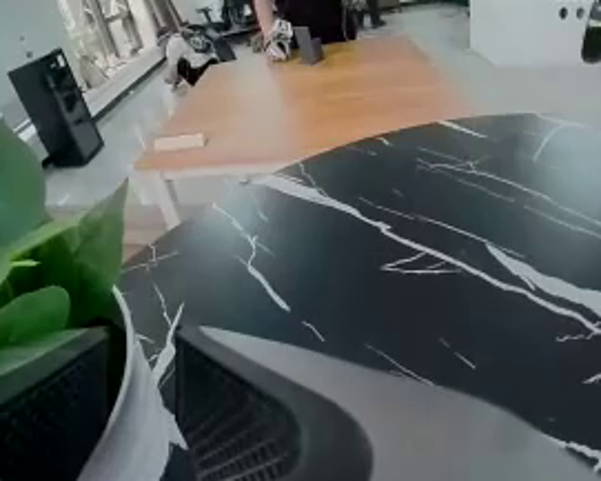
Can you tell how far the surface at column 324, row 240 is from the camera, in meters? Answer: 0.269 m
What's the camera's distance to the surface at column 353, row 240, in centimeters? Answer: 26.7 cm
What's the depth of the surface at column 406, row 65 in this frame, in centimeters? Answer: 123.0 cm
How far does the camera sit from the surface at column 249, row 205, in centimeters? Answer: 29.9 cm
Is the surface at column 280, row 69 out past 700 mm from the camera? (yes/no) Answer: Yes
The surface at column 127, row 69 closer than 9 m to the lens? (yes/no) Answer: Yes
